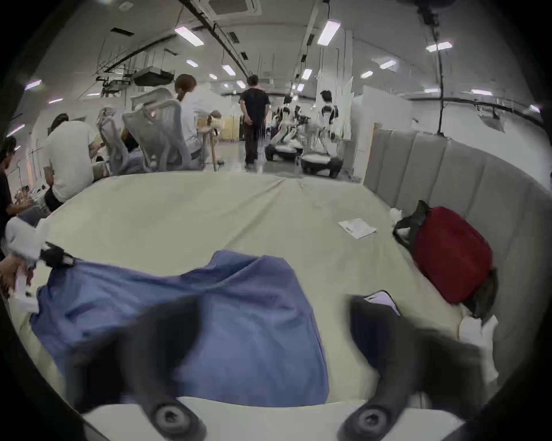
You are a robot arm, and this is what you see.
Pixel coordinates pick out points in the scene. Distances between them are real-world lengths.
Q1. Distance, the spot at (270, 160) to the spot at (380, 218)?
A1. Around 3.25m.

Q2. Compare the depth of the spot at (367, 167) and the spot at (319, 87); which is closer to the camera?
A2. That's the spot at (367, 167).

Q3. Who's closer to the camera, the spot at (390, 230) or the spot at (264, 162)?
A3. That's the spot at (390, 230).

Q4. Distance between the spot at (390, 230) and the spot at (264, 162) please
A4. approx 3.19m

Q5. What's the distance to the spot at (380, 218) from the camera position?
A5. Roughly 0.51m.

